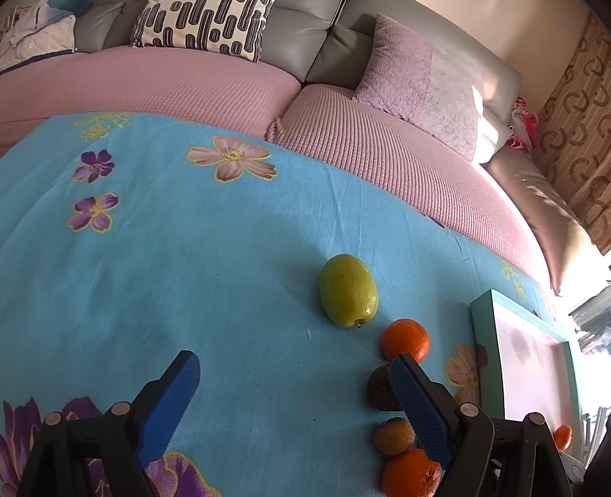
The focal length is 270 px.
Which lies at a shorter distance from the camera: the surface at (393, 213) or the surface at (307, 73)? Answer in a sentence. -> Measured from the camera, the closer of the surface at (393, 213) and the surface at (307, 73) is the surface at (393, 213).
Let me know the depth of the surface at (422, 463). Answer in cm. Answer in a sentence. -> The estimated depth of the surface at (422, 463) from the camera is 10 centimeters.
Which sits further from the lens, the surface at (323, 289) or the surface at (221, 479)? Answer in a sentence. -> For the surface at (221, 479) versus the surface at (323, 289), the deeper object is the surface at (323, 289).
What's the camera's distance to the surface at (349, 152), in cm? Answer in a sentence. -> The range from the camera to the surface at (349, 152) is 38 centimeters.
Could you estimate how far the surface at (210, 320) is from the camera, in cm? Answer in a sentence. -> From the look of it, the surface at (210, 320) is 14 centimeters from the camera.
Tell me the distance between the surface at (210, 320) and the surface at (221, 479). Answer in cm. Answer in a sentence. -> The estimated distance from the surface at (221, 479) to the surface at (210, 320) is 9 centimeters.
